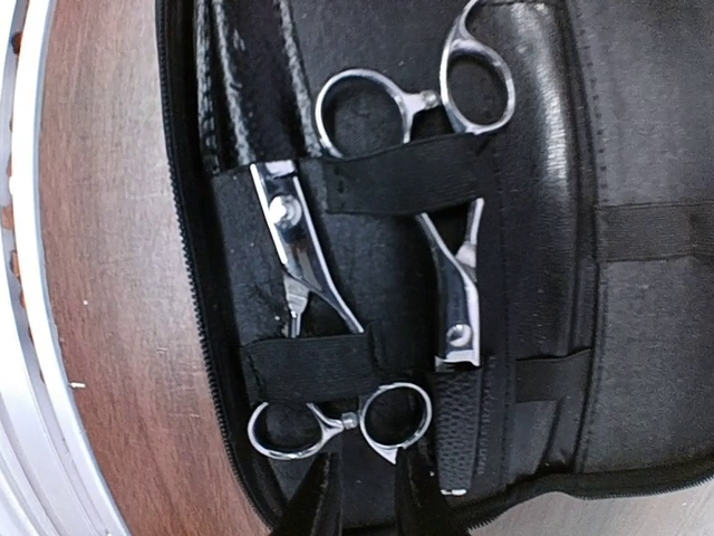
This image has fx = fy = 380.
Input: For this photo, is the surface at (598, 67) or the surface at (203, 495) closer to the camera?
Output: the surface at (598, 67)
Input: What's the depth to the surface at (652, 449)?
Output: 0.112 meters
Input: I want to know how far the surface at (509, 357) is from the camera.
Output: 0.113 meters
Input: Please estimate how far the surface at (509, 357) lies from the surface at (109, 256).
Output: 0.128 meters
Input: Could you work out the distance between the surface at (652, 449) and the surface at (203, 495)?
Output: 0.181 meters
